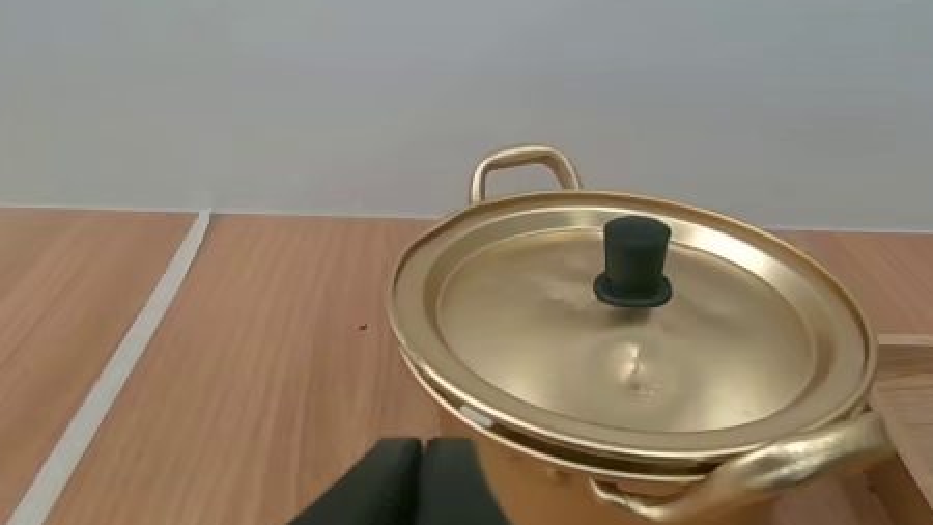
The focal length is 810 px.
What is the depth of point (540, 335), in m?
0.27
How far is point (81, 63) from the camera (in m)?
0.44
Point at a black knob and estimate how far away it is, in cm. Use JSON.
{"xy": [633, 283], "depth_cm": 27.5}
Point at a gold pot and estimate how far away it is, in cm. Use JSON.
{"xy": [656, 368], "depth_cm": 25.5}
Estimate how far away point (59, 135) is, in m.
0.46
